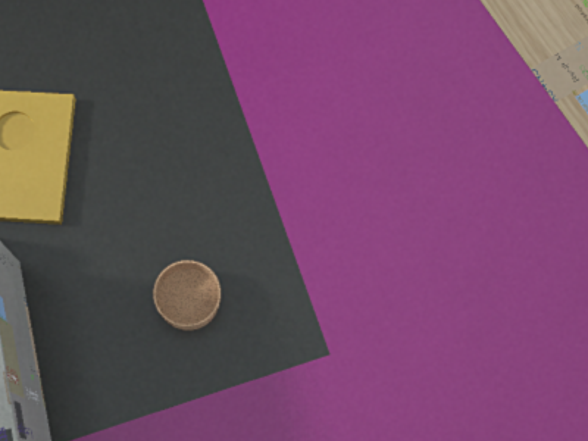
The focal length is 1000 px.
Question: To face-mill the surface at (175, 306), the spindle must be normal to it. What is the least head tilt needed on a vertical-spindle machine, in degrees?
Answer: 0°

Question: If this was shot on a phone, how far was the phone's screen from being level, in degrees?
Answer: 16°

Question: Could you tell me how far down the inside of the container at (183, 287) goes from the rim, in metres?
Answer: 0.018 m

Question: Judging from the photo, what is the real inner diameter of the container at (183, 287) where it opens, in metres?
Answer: 0.048 m

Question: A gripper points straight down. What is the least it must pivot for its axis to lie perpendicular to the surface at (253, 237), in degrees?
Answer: 0°

